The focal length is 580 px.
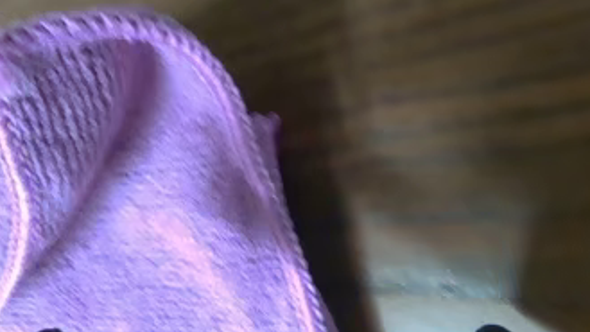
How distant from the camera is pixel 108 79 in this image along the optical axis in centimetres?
12.2

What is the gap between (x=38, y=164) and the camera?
124 mm

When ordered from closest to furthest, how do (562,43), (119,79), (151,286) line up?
(562,43) → (119,79) → (151,286)

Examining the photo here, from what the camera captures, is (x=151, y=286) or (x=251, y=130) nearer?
(x=251, y=130)

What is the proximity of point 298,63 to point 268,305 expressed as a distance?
0.05 m

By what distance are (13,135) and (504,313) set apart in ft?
0.34

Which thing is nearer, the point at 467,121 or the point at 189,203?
the point at 467,121

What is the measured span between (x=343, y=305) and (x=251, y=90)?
0.05m

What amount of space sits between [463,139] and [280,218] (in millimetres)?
40

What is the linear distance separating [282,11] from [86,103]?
0.05m

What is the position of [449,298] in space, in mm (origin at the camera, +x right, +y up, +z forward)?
(30, -26, 117)

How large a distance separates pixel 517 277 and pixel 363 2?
62mm

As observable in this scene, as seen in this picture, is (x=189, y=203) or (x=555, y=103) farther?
(x=189, y=203)

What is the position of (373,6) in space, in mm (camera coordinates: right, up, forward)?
(16, 33, 120)

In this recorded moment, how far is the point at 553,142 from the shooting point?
0.11 metres

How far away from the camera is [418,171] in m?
0.12

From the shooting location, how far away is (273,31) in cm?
13.3

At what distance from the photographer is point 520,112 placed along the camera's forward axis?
108 mm

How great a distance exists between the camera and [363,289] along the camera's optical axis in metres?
0.13

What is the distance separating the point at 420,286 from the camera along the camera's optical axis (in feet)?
0.39

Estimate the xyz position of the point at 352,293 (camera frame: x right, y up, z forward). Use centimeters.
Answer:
(1.2, -2.8, 12.8)

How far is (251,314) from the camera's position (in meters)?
0.13

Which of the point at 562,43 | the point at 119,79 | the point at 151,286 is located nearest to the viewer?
the point at 562,43
